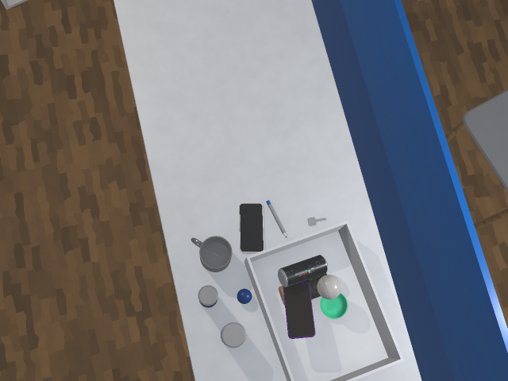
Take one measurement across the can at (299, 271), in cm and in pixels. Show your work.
True size ≈ 14.1 cm
Edge pixels: (278, 279), (326, 262)
Size in the image = √((326 - 278)² + (279 - 262)²) = 51 px
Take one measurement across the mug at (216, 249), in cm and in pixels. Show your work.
True size ≈ 9.4 cm
Edge pixels: (200, 257), (229, 244)
Size in the image = √((229 - 200)² + (257 - 244)²) = 32 px
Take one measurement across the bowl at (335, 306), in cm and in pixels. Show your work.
True size ≈ 7.5 cm
Edge pixels: (322, 310), (347, 303)
Size in the image = √((347 - 322)² + (310 - 303)²) = 26 px
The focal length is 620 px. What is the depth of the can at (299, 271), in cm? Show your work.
Depth = focal length × true size / size in the image = 620 × 14.1 / 51 = 171.4 cm
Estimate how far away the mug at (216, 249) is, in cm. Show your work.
Depth = focal length × true size / size in the image = 620 × 9.4 / 32 = 182.1 cm
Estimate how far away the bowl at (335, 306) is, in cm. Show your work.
Depth = focal length × true size / size in the image = 620 × 7.5 / 26 = 178.8 cm
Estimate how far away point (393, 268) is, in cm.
233.6
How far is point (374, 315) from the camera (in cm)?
174.1
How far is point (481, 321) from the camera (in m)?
1.683
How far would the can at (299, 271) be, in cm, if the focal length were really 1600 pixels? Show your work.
Depth = focal length × true size / size in the image = 1600 × 14.1 / 51 = 442.4 cm
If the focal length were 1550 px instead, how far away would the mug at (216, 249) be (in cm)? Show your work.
Depth = focal length × true size / size in the image = 1550 × 9.4 / 32 = 455.3 cm
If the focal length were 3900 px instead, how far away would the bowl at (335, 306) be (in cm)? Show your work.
Depth = focal length × true size / size in the image = 3900 × 7.5 / 26 = 1125.0 cm
